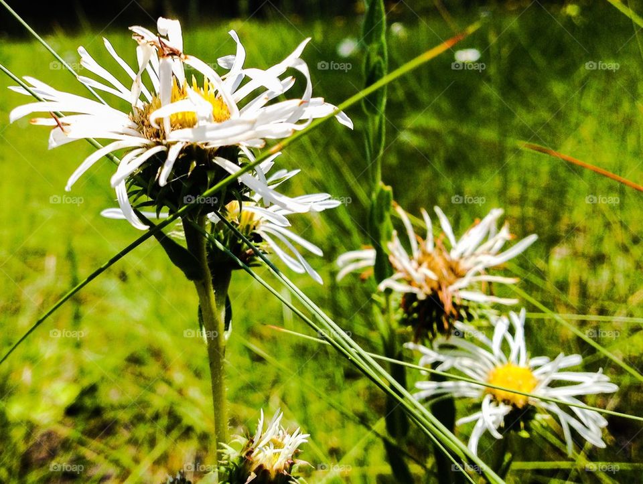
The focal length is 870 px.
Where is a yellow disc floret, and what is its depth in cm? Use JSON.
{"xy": [181, 116], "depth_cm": 12.8}
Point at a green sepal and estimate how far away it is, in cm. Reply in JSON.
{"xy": [176, 252], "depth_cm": 12.5}
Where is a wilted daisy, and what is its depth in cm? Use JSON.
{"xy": [176, 116], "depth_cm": 12.8}
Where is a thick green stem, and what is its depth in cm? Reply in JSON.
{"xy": [211, 323], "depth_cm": 12.7}
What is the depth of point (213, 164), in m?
0.12
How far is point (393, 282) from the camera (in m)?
0.17
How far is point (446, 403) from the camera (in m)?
0.15
